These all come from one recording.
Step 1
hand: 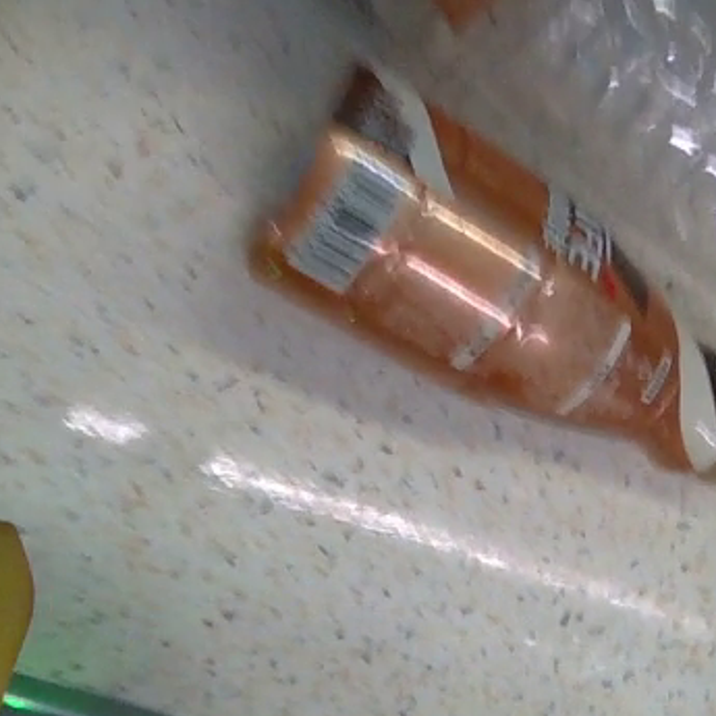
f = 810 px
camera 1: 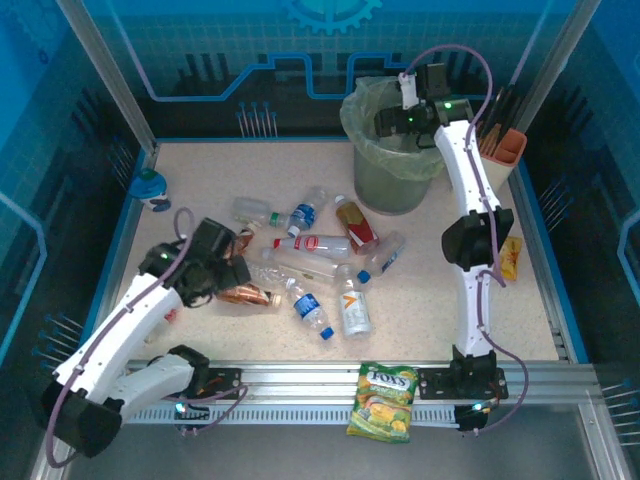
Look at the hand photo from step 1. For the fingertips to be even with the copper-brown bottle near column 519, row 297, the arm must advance 90 mm.
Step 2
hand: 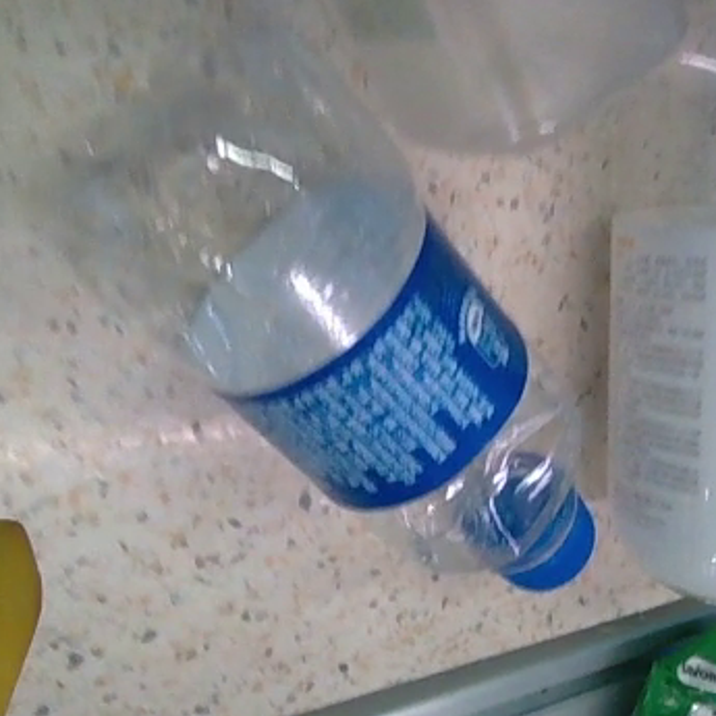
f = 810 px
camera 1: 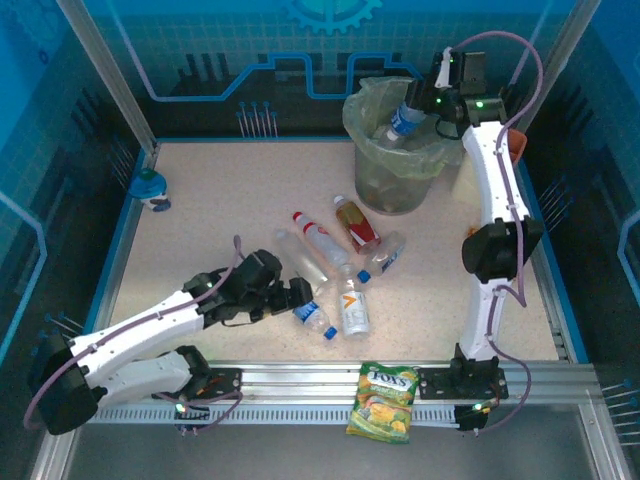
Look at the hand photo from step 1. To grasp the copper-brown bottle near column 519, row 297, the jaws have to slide right.
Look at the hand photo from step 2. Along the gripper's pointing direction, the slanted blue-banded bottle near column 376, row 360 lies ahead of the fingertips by 50 mm.
